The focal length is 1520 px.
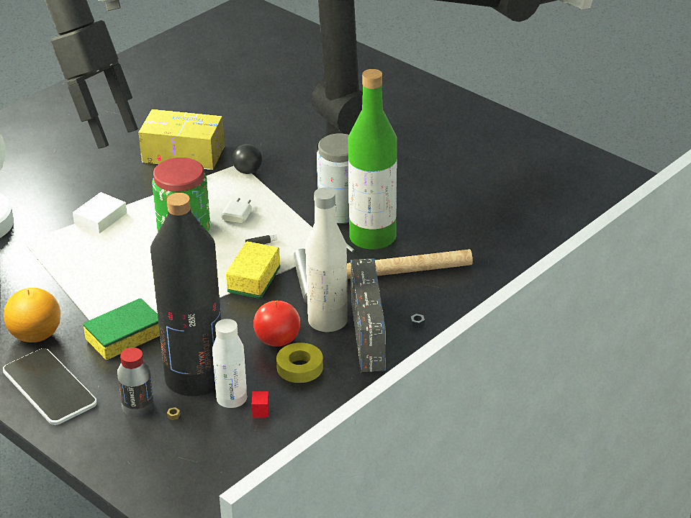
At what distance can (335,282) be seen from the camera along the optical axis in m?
2.228

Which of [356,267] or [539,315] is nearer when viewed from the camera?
[539,315]

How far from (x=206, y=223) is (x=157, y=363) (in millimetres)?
321

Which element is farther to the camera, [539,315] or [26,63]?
[26,63]

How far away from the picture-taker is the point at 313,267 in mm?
2216

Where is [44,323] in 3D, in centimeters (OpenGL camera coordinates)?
(-44.1, -9.4, -222.9)

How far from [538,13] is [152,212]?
251.4 cm

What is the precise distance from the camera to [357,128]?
92.00 inches

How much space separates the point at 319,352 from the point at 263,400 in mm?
134

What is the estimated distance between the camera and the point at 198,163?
243.8cm

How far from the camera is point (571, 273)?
84.43 inches

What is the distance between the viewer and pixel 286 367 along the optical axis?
218.8cm

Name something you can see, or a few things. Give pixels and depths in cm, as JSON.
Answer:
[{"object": "ball", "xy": [247, 159], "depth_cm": 258.4}, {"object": "nut", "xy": [417, 320], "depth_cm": 229.8}]

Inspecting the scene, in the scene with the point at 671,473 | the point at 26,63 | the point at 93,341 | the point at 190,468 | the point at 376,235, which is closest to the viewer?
the point at 190,468

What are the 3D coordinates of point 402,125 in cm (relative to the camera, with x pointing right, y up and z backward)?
(10.3, 24.0, -274.2)

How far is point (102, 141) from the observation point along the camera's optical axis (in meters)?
2.125

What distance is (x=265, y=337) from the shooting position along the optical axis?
7.292ft

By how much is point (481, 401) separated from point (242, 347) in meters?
0.338
